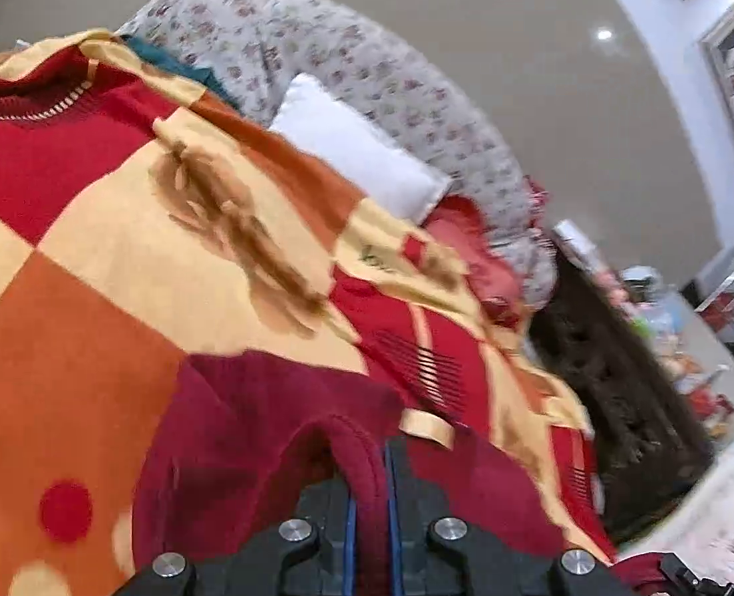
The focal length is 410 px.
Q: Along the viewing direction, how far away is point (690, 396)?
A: The camera is 100.7 centimetres from point (690, 396).
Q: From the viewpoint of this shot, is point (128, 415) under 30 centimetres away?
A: Yes
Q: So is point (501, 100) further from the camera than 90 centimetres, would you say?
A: Yes
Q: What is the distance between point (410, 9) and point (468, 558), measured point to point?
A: The distance is about 124.9 centimetres.
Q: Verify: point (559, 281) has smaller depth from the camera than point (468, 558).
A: No
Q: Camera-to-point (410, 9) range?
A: 94.9 centimetres.
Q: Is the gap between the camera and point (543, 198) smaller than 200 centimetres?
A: Yes
